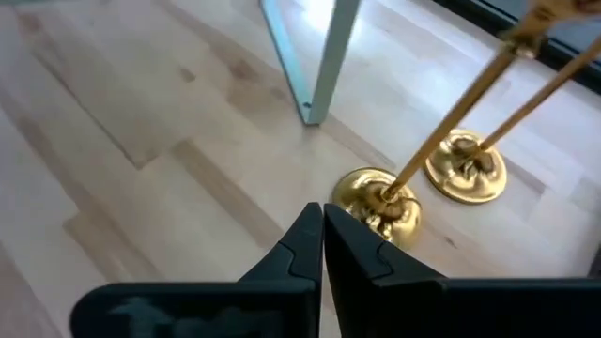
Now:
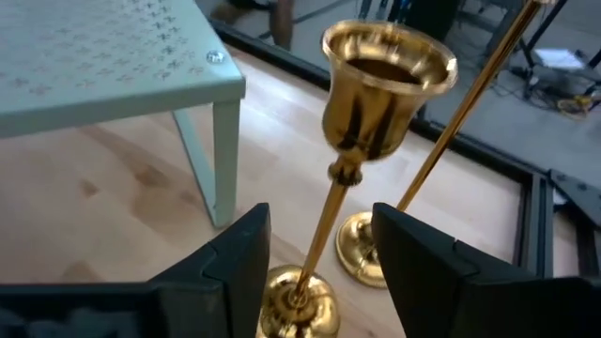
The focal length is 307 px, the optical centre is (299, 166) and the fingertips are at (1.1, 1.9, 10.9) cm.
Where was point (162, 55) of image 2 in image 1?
out of view
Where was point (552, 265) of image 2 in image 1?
out of view
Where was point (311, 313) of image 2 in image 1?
[397, 213]
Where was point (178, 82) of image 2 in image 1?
out of view
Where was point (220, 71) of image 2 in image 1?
out of view
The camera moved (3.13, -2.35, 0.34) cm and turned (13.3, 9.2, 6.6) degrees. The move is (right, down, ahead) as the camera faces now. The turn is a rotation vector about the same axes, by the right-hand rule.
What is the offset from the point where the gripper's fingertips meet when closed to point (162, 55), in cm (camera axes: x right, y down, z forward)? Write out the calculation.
Same point in image 1: out of view, so can't triangulate
Depth ≈ 15.9 cm
Right of the camera = (x − centre x) × depth ÷ focal length = (162 − 299) × 15.9 ÷ 307 = -7.1 cm
Down from the camera = (y − centre y) × depth ÷ focal length = (55 − 166) × 15.9 ÷ 307 = -5.7 cm
Offset = (right, down, depth) − fingertips = (-7.1, -5.7, 15.9) − (1.1, 1.9, 10.9) = (-8.2, -7.6, 5.0) cm
Is that point where the fingertips would close? no
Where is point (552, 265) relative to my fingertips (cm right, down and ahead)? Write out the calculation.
Same point in image 1: out of view, so can't triangulate
Depth ≈ 25.0 cm
Right of the camera ≈ 21.0 cm
Down from the camera ≈ 8.1 cm
Offset = (right, down, depth) − fingertips = (21.0, 8.1, 25.0) − (1.1, 1.9, 10.9) = (19.9, 6.2, 14.1) cm
Is that point where the fingertips would close? no
